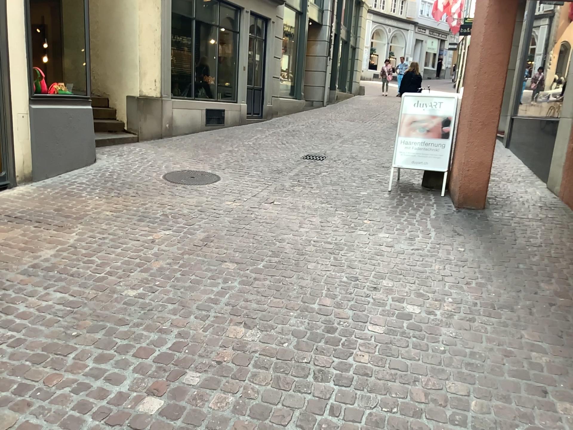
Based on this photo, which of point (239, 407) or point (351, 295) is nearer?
point (239, 407)

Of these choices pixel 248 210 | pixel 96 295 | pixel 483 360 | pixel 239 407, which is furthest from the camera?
pixel 248 210

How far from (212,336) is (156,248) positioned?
1.38 meters

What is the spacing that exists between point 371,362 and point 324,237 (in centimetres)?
177

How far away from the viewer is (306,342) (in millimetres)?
2574

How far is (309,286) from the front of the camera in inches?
126

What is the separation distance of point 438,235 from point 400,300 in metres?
1.36

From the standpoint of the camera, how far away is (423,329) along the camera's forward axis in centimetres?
273

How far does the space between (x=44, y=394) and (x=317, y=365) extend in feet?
4.16

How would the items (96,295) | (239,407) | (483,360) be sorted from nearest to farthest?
1. (239,407)
2. (483,360)
3. (96,295)

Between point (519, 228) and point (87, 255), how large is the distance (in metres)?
3.76

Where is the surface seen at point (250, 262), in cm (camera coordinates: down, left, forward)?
(35, 23, 359)

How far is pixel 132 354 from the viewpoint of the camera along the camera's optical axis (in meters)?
2.44

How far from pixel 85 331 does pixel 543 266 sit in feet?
10.6

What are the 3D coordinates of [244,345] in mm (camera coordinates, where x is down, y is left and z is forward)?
(690, 202, 2537)

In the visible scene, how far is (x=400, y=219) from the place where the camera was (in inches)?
182

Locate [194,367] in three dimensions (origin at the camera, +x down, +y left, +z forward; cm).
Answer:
(75, 43, 234)

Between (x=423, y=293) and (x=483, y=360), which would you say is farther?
(x=423, y=293)

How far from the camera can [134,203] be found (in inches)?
191

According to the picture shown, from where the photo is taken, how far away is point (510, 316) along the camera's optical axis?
2891 mm

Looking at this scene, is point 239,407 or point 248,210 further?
point 248,210

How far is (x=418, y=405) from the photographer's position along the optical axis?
6.97ft

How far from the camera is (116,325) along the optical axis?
2.70m
